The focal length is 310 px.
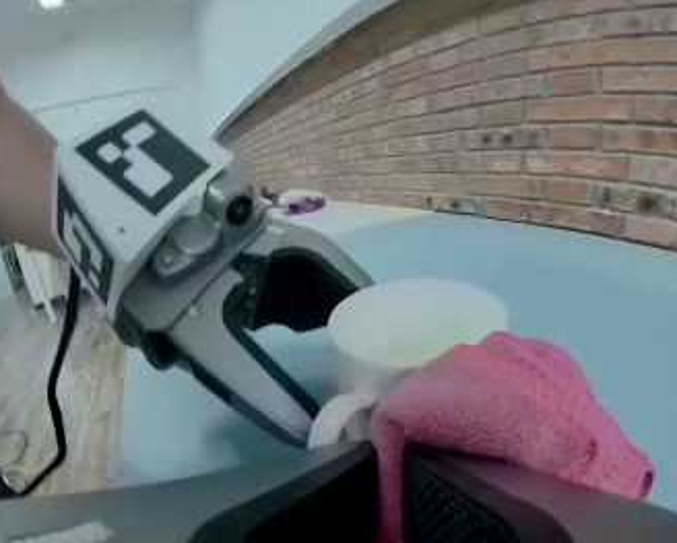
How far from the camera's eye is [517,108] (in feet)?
1.990

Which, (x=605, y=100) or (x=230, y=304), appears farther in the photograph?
(x=605, y=100)

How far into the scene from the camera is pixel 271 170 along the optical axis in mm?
2145

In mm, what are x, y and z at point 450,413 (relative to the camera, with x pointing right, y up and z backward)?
(35, -45, -87)

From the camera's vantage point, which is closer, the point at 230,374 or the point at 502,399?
the point at 502,399

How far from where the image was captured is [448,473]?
74mm

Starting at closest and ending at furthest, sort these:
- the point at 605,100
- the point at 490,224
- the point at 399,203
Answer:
1. the point at 605,100
2. the point at 490,224
3. the point at 399,203

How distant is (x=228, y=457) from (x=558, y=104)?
2.596 feet

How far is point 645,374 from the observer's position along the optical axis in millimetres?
162

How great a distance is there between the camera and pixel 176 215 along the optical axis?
0.476 feet

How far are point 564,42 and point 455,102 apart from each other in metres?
0.325

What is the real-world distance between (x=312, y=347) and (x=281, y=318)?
0.088 metres

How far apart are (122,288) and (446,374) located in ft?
0.472

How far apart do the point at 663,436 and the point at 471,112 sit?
2.677ft

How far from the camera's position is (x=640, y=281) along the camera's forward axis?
0.303 metres

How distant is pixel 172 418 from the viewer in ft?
0.735

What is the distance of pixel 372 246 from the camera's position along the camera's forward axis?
615 millimetres

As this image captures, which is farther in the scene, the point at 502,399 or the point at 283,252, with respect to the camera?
the point at 283,252

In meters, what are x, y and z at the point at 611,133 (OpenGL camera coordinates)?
(0.515, 0.285, -0.440)

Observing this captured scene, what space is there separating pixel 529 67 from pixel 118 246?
0.800 meters

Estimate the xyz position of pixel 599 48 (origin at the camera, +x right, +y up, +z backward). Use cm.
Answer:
(48.2, 45.4, -40.8)

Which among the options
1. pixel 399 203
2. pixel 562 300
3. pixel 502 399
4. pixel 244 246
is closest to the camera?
pixel 502 399

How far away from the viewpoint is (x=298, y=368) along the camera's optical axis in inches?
10.47
